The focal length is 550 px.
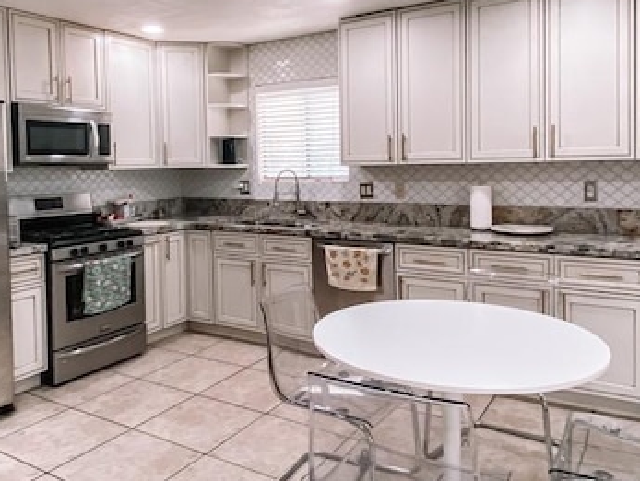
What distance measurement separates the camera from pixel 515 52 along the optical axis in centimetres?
356

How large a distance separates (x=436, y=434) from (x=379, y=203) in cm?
257

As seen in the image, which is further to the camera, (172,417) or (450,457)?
(172,417)

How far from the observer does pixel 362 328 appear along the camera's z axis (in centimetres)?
219

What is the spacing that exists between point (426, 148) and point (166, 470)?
8.57 feet

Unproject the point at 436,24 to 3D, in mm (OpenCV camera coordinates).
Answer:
(802, -1518, 3767)

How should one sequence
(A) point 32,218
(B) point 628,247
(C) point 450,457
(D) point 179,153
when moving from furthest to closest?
(D) point 179,153 > (A) point 32,218 > (B) point 628,247 > (C) point 450,457

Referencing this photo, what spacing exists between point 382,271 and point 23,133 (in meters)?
2.63

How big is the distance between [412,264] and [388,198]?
0.91m

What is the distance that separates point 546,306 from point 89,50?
368 centimetres

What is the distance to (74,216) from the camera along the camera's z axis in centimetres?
424

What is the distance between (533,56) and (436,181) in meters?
1.15

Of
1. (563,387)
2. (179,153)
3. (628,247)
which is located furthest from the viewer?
(179,153)

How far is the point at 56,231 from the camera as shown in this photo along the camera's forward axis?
3.93 m

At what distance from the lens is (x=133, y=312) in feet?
13.5

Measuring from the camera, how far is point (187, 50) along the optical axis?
472 centimetres

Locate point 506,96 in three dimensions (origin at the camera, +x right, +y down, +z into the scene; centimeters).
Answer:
(121, -96, 363)

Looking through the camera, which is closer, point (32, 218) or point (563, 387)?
point (563, 387)

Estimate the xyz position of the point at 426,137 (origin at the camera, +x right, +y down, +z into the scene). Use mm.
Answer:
(750, -752, 3919)

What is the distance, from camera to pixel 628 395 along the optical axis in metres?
3.25

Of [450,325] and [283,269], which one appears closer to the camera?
[450,325]

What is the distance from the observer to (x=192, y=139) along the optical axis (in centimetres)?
484

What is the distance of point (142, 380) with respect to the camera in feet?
12.5
